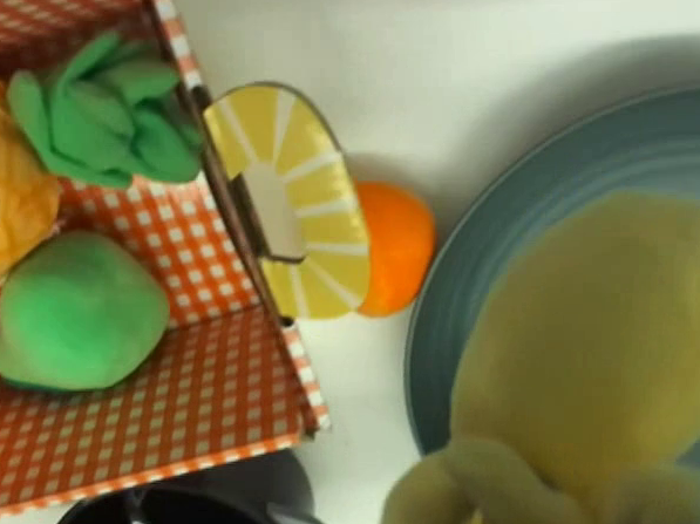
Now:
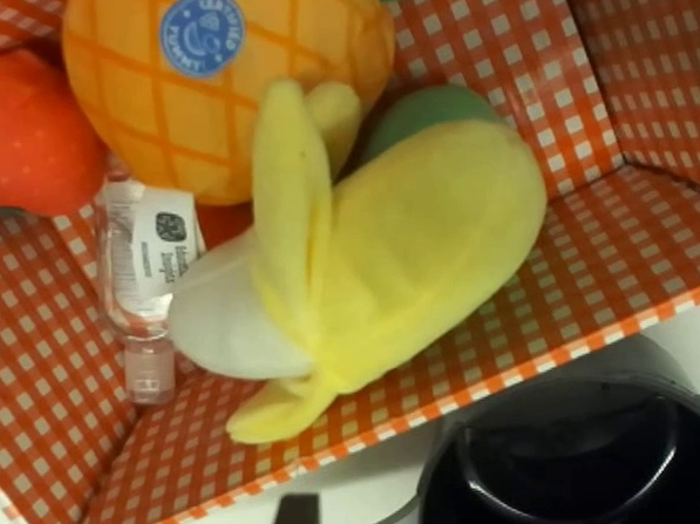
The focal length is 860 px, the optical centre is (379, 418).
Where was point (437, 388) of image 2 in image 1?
[52, 485]
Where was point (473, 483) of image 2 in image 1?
[136, 523]
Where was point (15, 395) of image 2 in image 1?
out of view
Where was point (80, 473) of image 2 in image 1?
out of view
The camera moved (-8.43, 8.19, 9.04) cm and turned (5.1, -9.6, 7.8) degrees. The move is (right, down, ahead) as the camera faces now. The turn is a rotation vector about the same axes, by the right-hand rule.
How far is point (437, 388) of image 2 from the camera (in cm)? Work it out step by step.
Same point in image 1: (52, 485)
Lens distortion: small
Without the rotation = (52, 485) rotated by (-5.1, 9.6, -7.8) degrees = (222, 591)
Shift in x = 222 - 437 = -215 px
Pixels from centre = 222 - 379 = -157 px
Depth = (focal length * move right - pixels from centre * move ahead) / shift = (860 * (-8.43) - (-157) * 9.04) / (-215) = (-7249.8 - (-1419.28)) / (-215) = -5830.52 / (-215) = 27.1 cm
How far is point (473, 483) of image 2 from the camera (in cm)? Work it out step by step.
Same point in image 1: (136, 523)
Lens distortion: small
Without the rotation = (136, 523) rotated by (-5.1, 9.6, -7.8) degrees = (304, 619)
Shift in x = 304 - 473 = -169 px
Pixels from centre = 304 - 379 = -75 px
Depth = (focal length * move right - pixels from centre * move ahead) / shift = (860 * (-8.43) - (-75) * 9.04) / (-169) = (-7249.8 - (-678)) / (-169) = -6571.8 / (-169) = 38.9 cm
